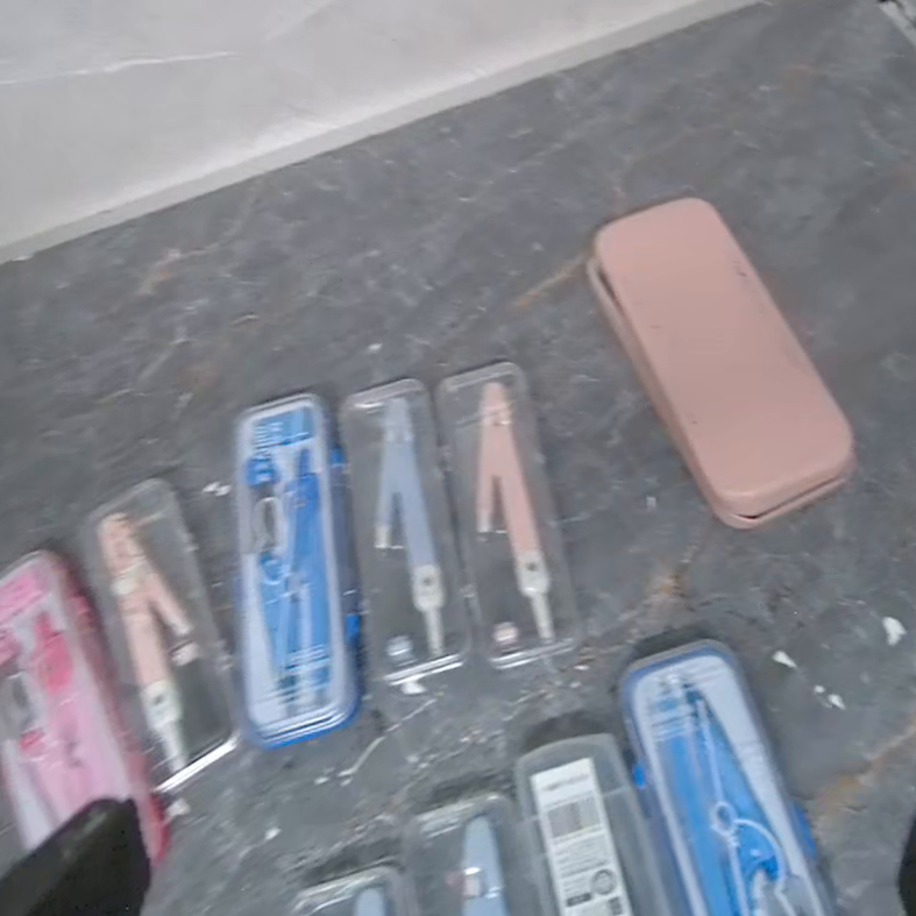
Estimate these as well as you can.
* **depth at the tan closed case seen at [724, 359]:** 38 centimeters
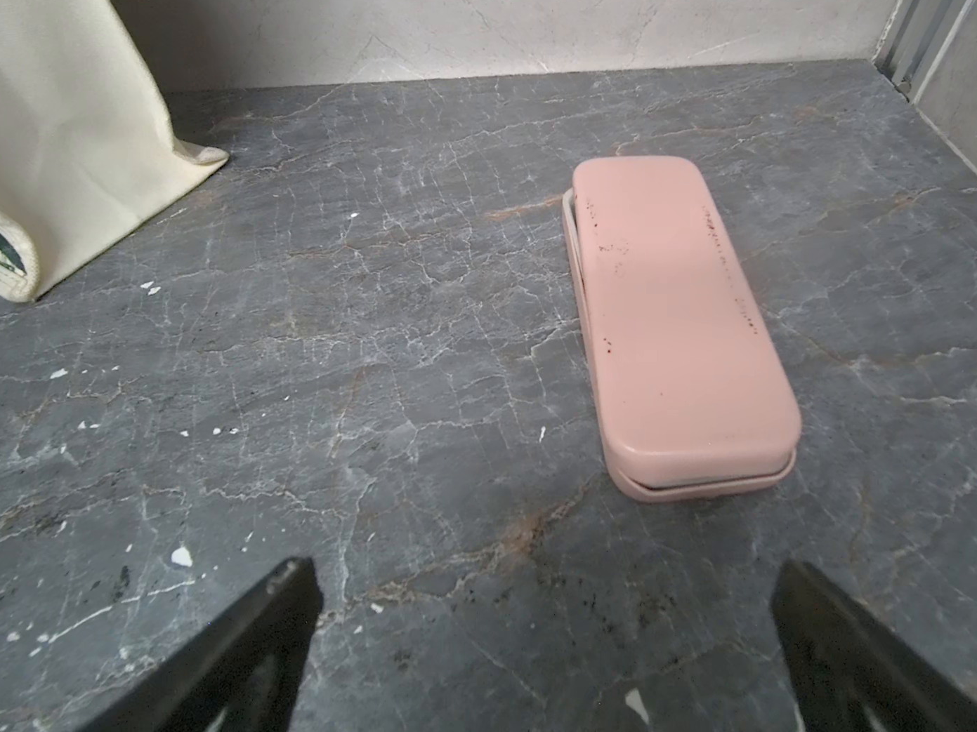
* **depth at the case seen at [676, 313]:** 19 centimeters
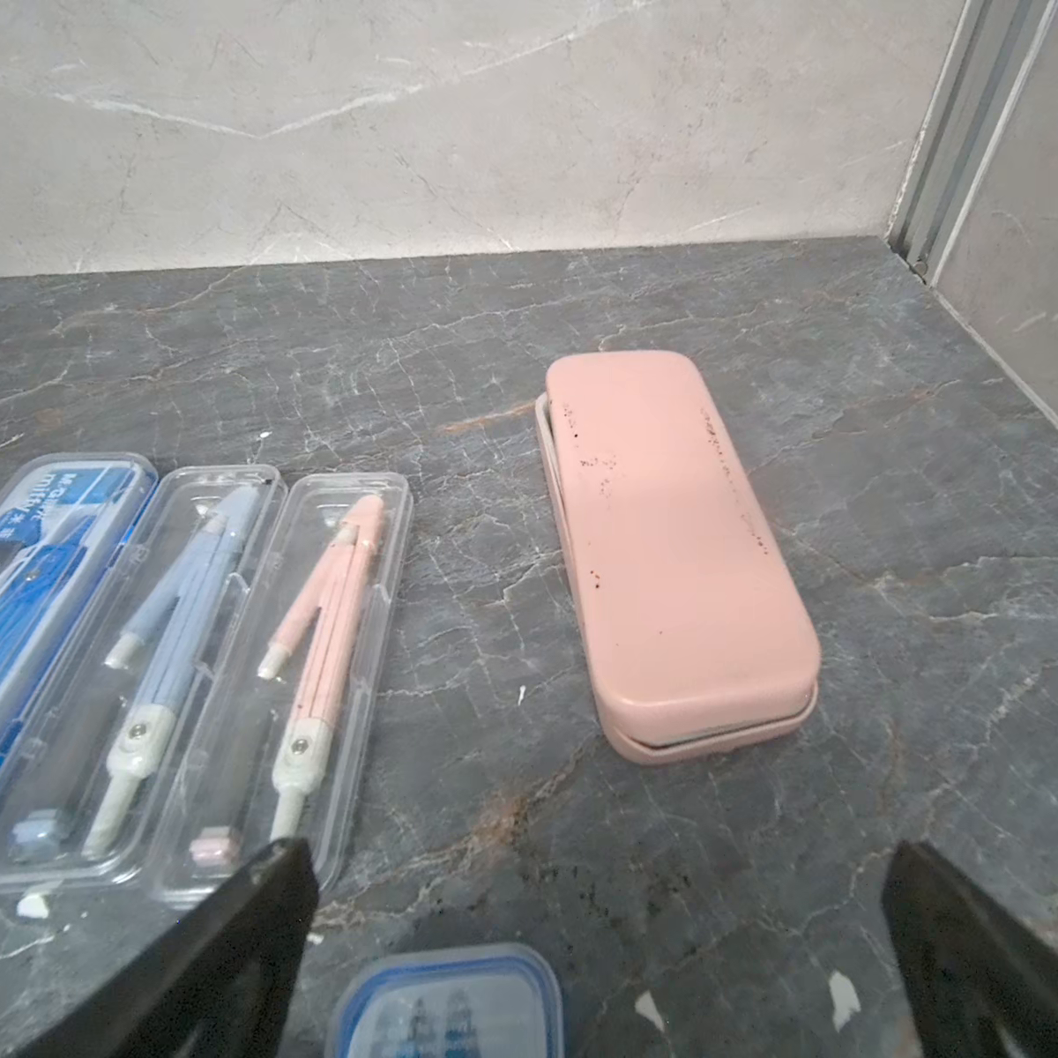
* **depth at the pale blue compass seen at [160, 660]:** 19 centimeters
